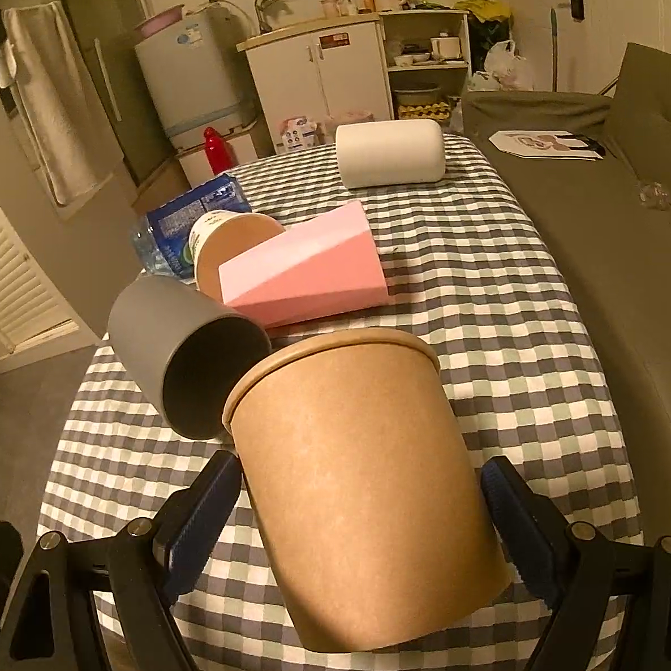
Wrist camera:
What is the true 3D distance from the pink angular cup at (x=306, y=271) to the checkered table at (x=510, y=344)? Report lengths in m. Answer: The distance is about 0.121 m.
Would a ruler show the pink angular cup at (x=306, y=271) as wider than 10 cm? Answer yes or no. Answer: No
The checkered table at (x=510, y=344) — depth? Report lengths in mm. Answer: Around 186 mm.
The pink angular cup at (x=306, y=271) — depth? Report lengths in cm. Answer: It's about 18.4 cm away.
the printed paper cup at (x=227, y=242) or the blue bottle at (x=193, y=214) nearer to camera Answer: It's the printed paper cup.
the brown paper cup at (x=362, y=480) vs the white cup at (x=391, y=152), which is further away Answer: The white cup is the farther one.
